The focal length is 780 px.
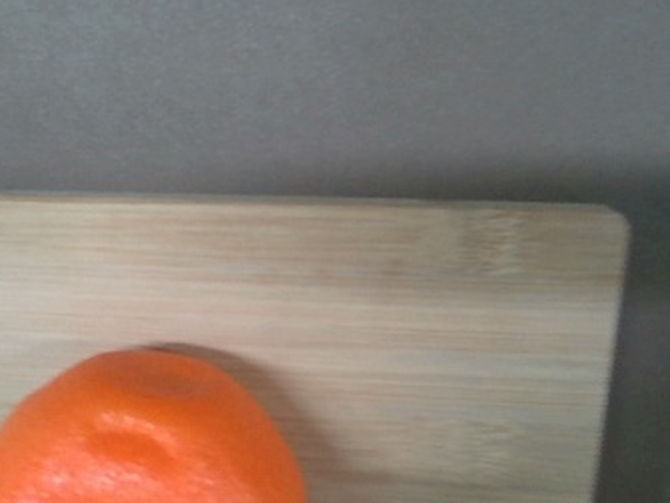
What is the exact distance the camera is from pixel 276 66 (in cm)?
20.1

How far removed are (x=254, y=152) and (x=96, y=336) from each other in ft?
0.211

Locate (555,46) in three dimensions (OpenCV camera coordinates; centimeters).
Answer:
(5.2, -4.8, 19.9)

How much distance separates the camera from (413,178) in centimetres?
20.4

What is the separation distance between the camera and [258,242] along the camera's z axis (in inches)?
7.73

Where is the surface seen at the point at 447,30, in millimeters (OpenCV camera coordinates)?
(27, -53, 199)

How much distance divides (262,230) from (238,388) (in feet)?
0.132

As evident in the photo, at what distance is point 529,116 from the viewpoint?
0.201m

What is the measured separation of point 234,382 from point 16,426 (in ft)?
0.169

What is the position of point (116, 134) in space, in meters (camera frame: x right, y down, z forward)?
(-0.058, -0.031, 0.205)

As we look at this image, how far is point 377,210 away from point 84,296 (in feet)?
0.262

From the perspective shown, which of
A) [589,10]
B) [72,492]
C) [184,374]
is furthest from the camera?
[589,10]

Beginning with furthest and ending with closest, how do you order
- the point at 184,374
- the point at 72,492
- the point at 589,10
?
the point at 589,10, the point at 184,374, the point at 72,492

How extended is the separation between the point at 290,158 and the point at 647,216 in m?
0.091

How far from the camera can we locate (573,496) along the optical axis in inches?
8.01

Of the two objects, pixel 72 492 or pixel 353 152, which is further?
pixel 353 152

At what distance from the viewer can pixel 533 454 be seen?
0.662 ft

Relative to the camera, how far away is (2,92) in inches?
8.03

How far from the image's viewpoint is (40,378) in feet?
0.670

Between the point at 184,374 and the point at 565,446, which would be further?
the point at 565,446

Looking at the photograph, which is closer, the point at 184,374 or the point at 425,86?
the point at 184,374

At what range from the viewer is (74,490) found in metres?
0.152

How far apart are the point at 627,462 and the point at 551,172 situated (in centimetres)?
8.1
